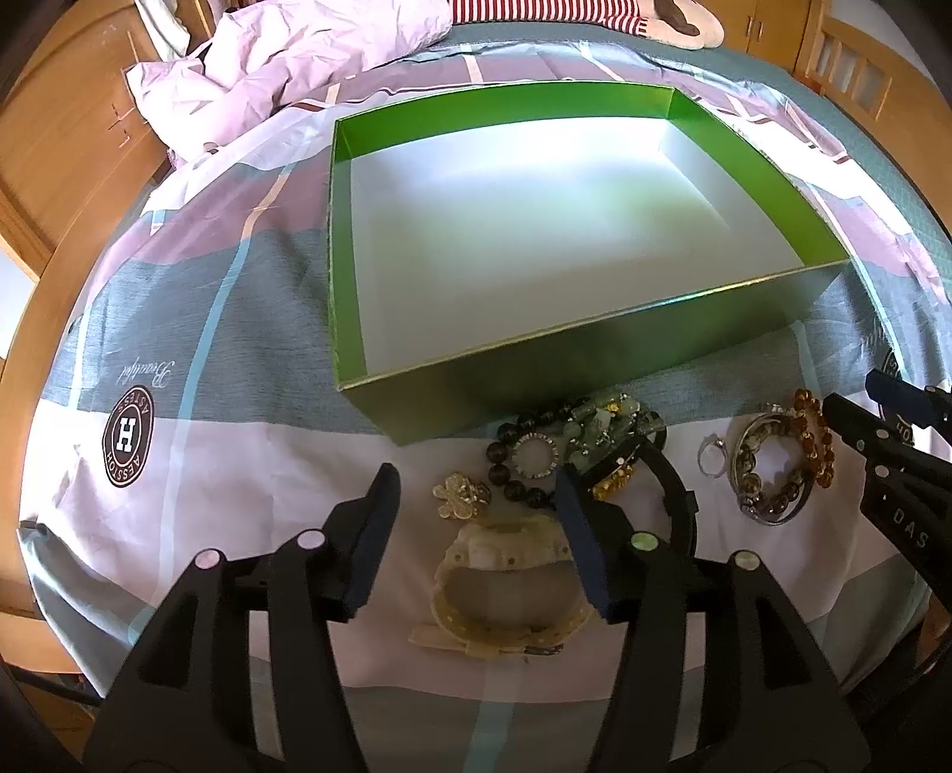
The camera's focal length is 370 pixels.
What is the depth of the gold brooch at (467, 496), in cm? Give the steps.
True size ≈ 2.5 cm
Opposite edges: (434, 496), (490, 496)
Size in the image = 490 − 434 = 56 px
Depth = focal length × true size / size in the image = 370 × 2.5 / 56 = 16.5 cm
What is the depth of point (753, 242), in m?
0.199
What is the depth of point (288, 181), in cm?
27.6
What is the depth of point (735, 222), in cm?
21.0
